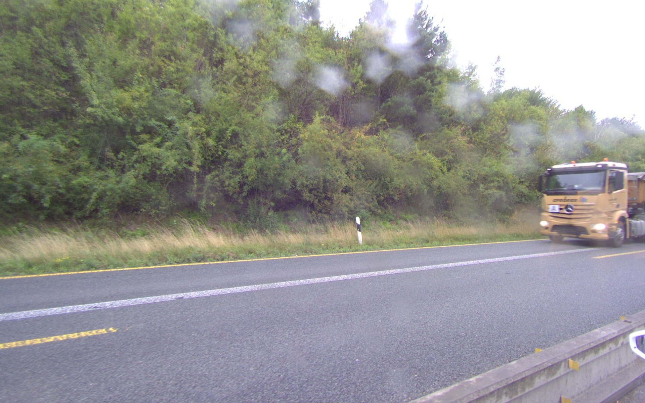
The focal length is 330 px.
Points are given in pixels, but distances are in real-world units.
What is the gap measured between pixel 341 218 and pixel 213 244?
21.1 ft

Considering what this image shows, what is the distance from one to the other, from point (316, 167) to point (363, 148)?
8.57 feet

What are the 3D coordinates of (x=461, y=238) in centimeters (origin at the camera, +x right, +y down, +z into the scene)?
(562, 138, 1365)

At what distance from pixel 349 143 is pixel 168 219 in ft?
29.7

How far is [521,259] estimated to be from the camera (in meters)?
9.01

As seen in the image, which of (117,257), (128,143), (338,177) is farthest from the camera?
(338,177)

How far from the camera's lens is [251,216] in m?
12.1

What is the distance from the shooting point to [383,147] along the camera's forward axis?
17623 mm

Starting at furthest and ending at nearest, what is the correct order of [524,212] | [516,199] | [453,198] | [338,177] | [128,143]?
[516,199] > [524,212] > [453,198] > [338,177] > [128,143]

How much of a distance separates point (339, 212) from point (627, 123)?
93198 mm

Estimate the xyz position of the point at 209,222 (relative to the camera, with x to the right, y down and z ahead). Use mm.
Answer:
(-4053, 644, 11637)

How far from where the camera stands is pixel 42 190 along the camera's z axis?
28.5ft

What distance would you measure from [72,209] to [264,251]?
608 centimetres

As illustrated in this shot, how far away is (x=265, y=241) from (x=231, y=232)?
2053 mm

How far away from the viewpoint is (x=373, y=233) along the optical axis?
12.1 meters

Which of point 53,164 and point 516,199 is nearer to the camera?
point 53,164

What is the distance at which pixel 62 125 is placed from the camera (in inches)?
476

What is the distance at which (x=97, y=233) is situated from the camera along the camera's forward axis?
948 centimetres

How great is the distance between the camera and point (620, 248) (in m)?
11.8

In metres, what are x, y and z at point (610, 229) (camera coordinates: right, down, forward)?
(11.36, 1.00, 13.18)

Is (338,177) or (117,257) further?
(338,177)

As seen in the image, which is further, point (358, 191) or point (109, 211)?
point (358, 191)

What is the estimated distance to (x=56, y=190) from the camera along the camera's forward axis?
9.69 metres
